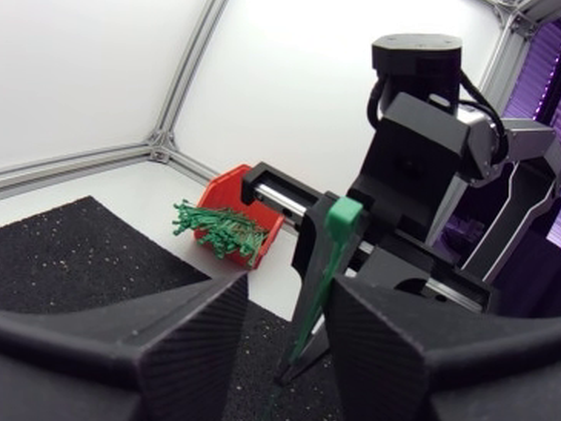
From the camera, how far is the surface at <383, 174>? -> 17.6 cm
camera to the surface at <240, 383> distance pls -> 38.5 cm
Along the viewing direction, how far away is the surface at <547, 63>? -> 183.6 cm
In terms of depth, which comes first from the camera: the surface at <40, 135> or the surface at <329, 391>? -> the surface at <329, 391>
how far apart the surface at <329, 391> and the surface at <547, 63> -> 270.2 cm
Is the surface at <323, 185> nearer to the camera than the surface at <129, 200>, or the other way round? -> the surface at <129, 200>
